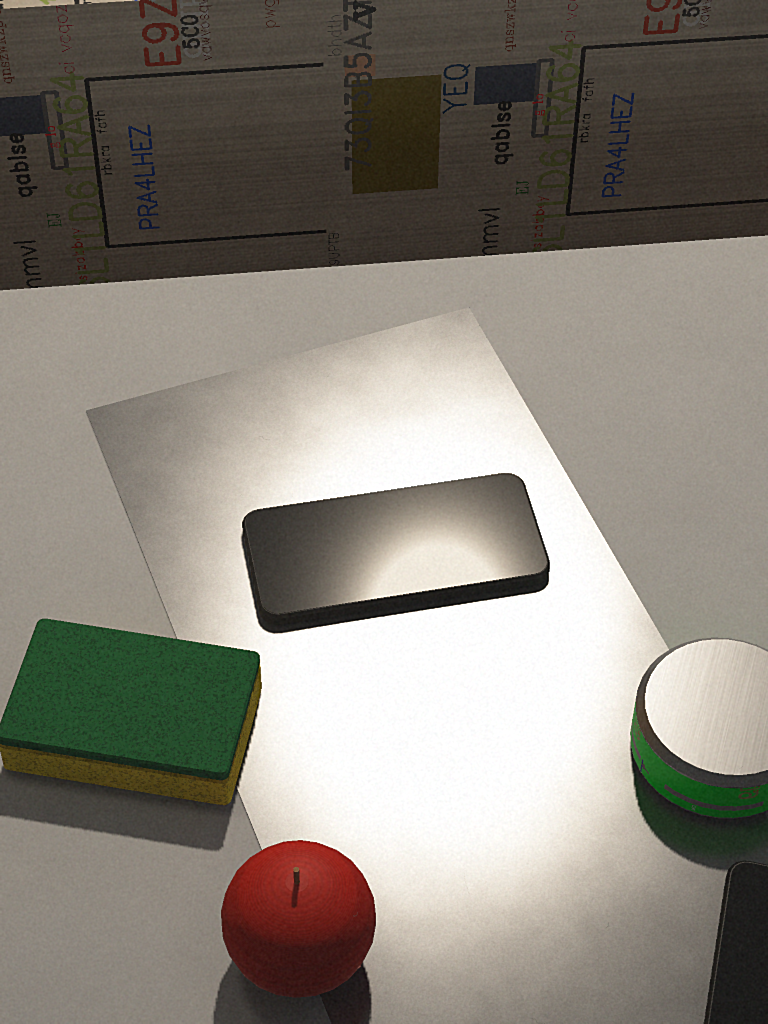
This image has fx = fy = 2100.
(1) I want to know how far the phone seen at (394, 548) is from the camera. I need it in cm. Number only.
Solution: 107.7
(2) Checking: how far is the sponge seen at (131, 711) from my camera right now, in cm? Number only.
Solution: 98.7
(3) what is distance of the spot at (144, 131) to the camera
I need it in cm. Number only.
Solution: 126.7
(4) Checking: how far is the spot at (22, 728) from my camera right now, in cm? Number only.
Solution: 98.1
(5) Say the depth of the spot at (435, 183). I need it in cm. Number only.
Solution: 132.4
